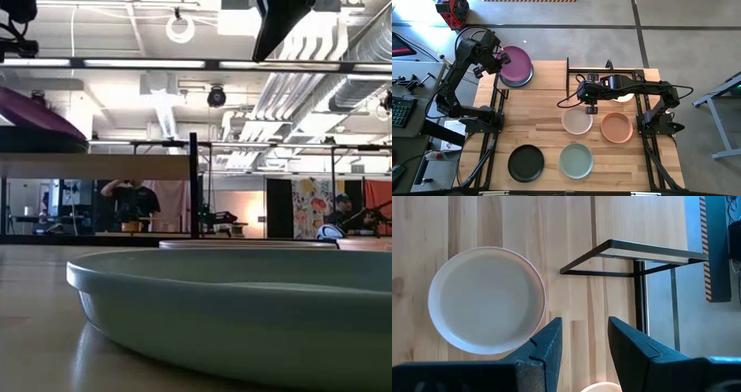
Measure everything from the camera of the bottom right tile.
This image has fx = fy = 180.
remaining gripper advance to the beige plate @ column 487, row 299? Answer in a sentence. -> Counting only the direction the gripper points, the beige plate @ column 487, row 299 is ahead of the jaw tips by 19.9 centimetres.
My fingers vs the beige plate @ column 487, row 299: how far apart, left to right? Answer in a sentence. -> I need to move sideways to line up with the beige plate @ column 487, row 299, and the move is 16.0 centimetres to the left.
